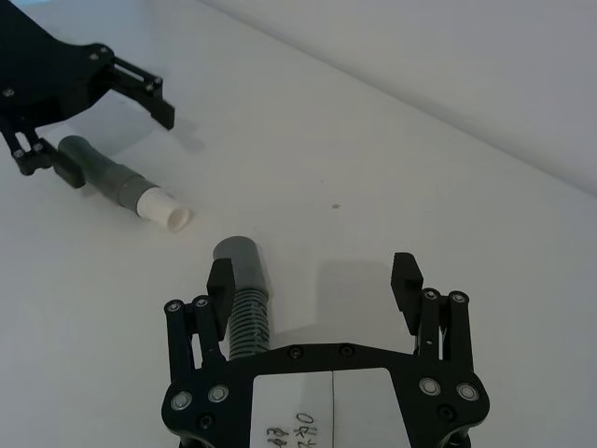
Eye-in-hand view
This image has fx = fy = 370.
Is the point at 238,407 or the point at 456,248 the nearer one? The point at 238,407.
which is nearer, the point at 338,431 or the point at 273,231 The point at 338,431.
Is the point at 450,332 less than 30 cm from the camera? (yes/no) Yes.
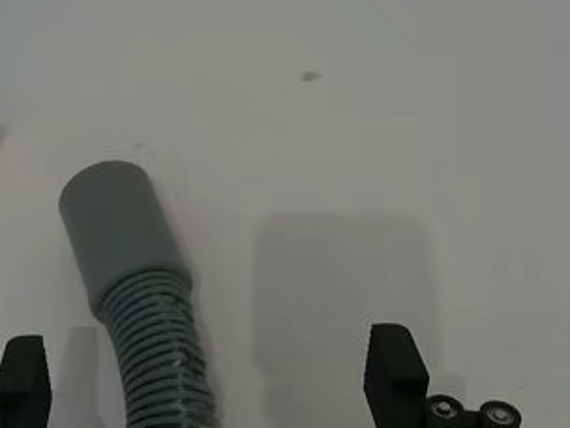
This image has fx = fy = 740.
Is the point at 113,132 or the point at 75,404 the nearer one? The point at 75,404.
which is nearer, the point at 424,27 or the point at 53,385 The point at 53,385.
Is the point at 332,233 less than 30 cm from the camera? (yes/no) Yes.
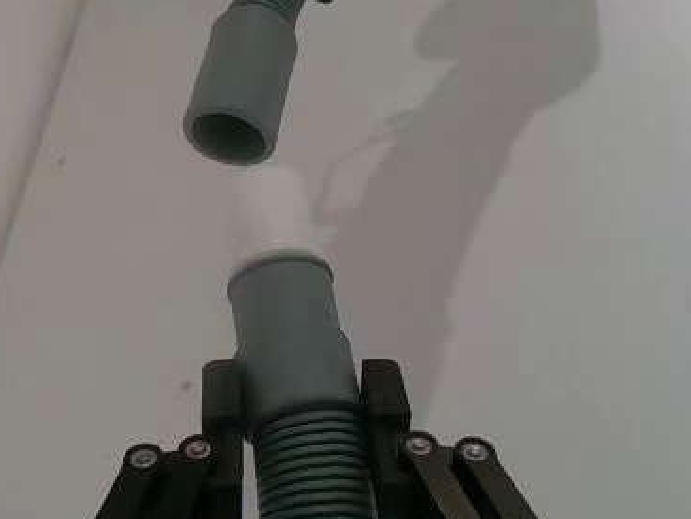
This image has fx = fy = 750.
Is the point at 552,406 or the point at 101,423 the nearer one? The point at 552,406.
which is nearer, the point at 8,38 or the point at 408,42 The point at 408,42.
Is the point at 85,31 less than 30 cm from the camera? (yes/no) No.
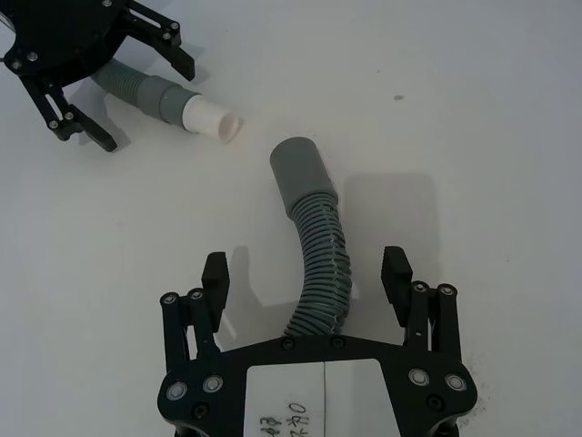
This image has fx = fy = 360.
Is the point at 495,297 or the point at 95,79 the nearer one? The point at 495,297.
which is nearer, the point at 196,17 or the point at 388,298 The point at 388,298.
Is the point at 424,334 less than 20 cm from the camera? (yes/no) Yes.
